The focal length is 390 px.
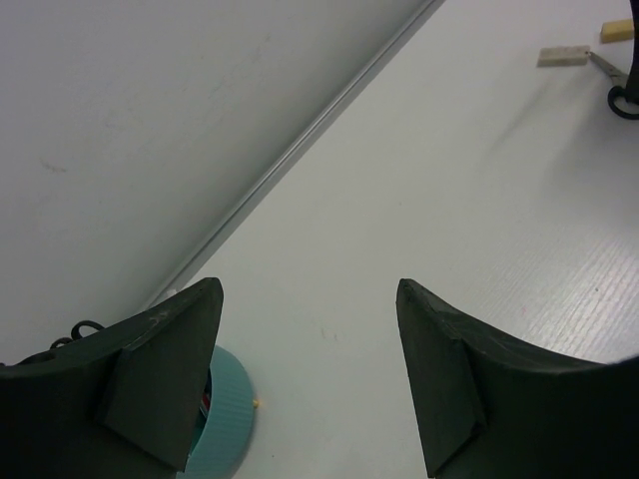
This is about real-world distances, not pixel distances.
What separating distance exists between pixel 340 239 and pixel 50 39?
374 millimetres

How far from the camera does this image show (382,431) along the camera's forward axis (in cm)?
36.6

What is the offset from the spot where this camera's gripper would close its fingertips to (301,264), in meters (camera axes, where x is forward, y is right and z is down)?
(0.342, -0.021, 0.009)

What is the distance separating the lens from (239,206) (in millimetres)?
612

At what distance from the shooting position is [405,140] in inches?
20.51

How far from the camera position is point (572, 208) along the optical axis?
0.393 metres

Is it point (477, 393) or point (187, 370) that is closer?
point (477, 393)

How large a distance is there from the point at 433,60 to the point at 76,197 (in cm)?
52.3

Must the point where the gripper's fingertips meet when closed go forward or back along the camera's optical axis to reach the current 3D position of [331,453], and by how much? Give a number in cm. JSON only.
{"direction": "forward", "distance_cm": 22.4}

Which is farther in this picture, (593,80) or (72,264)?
(72,264)

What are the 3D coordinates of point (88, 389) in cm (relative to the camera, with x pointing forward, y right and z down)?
(6.7, -4.1, 2.5)

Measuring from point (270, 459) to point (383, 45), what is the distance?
0.643m

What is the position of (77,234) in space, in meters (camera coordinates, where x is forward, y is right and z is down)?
(0.499, -0.316, -0.014)

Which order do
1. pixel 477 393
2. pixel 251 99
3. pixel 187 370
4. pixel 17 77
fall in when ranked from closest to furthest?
pixel 477 393 < pixel 187 370 < pixel 17 77 < pixel 251 99

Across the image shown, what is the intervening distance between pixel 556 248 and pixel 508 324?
0.091m

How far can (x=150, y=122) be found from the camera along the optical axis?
0.494 metres

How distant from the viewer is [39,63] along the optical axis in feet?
1.301

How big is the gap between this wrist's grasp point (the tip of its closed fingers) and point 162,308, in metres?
0.056

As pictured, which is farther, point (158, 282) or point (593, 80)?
point (158, 282)

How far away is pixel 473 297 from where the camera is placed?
1.282ft

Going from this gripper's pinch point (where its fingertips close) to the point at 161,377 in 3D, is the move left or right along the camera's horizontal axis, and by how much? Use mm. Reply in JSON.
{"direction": "left", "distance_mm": 34}

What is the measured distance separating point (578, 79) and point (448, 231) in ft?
0.813

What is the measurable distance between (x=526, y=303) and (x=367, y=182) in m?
0.240

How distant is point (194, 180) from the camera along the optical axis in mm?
571

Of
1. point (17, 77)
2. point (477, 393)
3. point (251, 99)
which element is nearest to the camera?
point (477, 393)

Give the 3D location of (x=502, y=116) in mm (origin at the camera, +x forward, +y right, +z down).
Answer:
(478, 223, -159)

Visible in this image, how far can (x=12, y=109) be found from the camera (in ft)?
1.312
